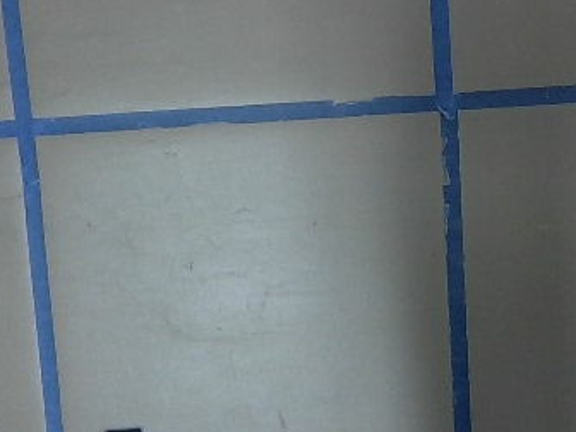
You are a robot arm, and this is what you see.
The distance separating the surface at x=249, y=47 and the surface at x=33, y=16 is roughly 5 inches.
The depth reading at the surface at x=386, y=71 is 17 inches.
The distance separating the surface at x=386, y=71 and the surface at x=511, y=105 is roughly 3 inches.
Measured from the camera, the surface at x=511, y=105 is 17 inches away.
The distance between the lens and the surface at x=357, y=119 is 17 inches.
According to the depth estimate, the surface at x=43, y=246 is 19 inches from the camera.
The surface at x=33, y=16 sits 18 inches from the camera.
